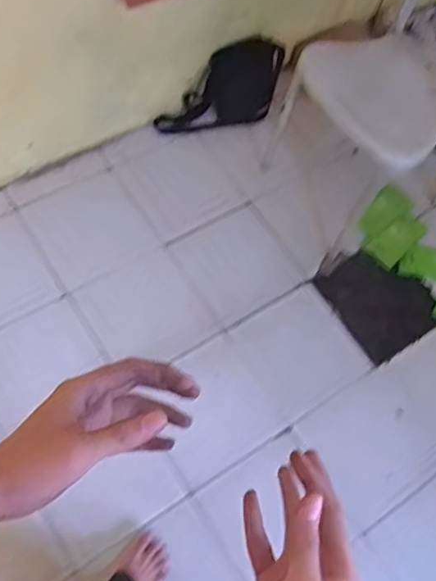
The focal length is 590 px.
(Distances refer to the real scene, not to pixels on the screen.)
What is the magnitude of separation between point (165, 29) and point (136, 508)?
1.144 m

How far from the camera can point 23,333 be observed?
1.478 meters

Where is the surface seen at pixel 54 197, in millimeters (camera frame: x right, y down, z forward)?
(-461, -261, 1652)

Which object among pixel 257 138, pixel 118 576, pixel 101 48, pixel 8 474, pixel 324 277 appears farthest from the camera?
pixel 257 138

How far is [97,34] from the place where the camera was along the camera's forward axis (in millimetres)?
1350

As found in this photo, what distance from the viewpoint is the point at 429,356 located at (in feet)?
5.178

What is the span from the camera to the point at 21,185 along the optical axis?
1645mm

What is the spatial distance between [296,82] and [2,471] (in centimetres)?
134.1

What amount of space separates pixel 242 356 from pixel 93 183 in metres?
0.657

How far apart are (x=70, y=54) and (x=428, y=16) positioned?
135.0 cm

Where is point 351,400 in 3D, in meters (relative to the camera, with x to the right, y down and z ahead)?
(0.341, 0.280, 1.504)

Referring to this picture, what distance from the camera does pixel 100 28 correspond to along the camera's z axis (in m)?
1.341

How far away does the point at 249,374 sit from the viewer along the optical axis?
148.9 cm

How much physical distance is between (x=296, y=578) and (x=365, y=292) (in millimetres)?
1307

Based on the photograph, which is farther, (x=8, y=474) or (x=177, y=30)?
(x=177, y=30)

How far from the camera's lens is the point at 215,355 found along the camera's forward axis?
1507 mm

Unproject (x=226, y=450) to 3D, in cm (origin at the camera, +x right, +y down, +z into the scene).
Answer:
(2.1, 38.5, 141.7)

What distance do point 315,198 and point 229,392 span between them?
65.7 centimetres

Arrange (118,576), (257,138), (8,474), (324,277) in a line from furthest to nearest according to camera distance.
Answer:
(257,138) > (324,277) > (118,576) > (8,474)

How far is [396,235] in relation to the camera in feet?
5.600

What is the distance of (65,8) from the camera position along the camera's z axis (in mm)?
1253

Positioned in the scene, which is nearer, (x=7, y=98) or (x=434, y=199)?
(x=7, y=98)

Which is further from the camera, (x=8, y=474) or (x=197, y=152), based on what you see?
(x=197, y=152)
